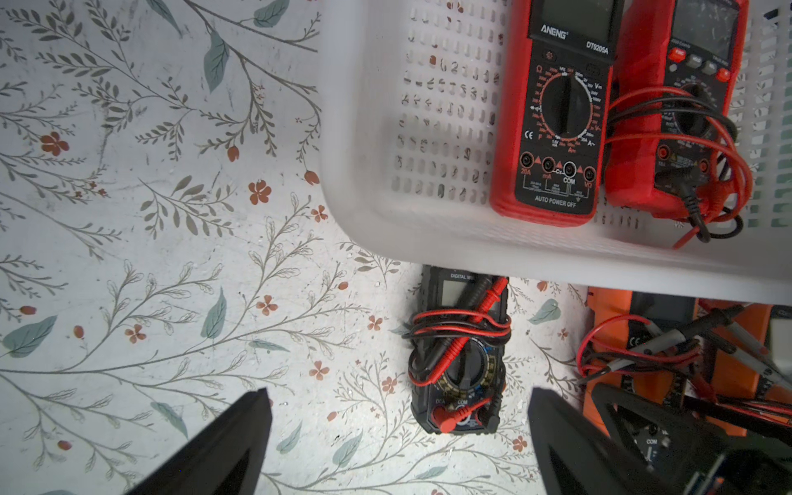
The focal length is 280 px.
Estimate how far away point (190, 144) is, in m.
0.198
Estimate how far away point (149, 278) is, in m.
0.195
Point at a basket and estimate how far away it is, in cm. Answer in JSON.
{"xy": [411, 81], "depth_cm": 22.4}
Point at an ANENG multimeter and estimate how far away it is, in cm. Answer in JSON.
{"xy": [565, 33], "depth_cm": 21.1}
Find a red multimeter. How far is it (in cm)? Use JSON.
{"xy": [680, 43], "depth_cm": 20.9}
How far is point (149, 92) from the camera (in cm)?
19.3
